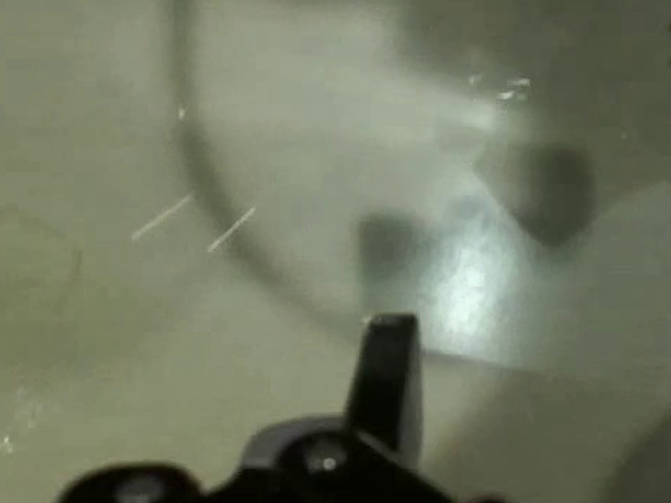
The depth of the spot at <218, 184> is 27.1 centimeters.
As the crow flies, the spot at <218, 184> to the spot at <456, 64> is 6.7 centimeters.
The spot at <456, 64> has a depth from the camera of 24.9 centimeters.
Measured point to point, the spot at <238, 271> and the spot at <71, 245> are 4.3 centimeters apart.
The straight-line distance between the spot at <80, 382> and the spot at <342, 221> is 8.6 centimeters.
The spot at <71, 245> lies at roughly 28.4 centimeters from the camera.
